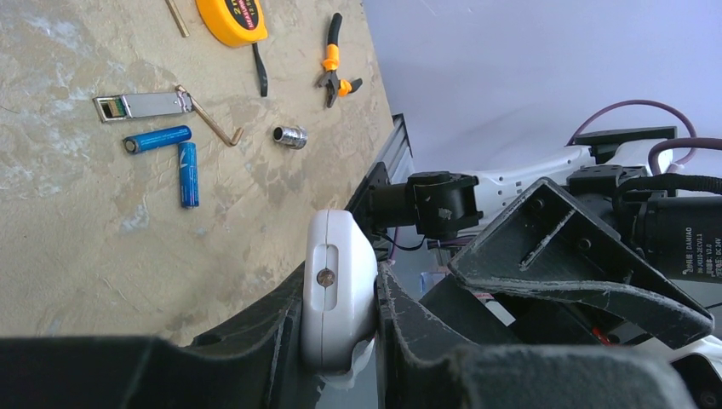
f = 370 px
Could you estimate how far point x=535, y=318 is from the camera? I need it in mm.
=> 225mm
Compute the depth of point x=4, y=159 in camera coordinates. I need it in mm.
=> 157mm
Give me the depth of point x=113, y=31. I need it in mm.
=> 208mm
How far back from the lens is point x=224, y=312? I need it in mm.
=> 263mm
farther from camera: point x=488, y=278 or point x=636, y=51?
=> point x=636, y=51
